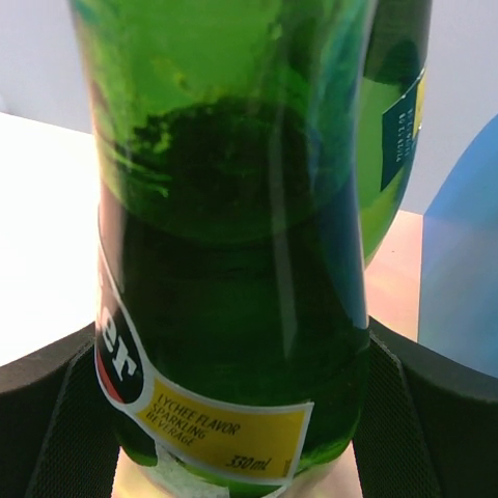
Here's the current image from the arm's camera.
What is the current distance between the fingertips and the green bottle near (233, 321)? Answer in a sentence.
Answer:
Measured at the fingertips, my distance to the green bottle near (233, 321) is 7.9 cm.
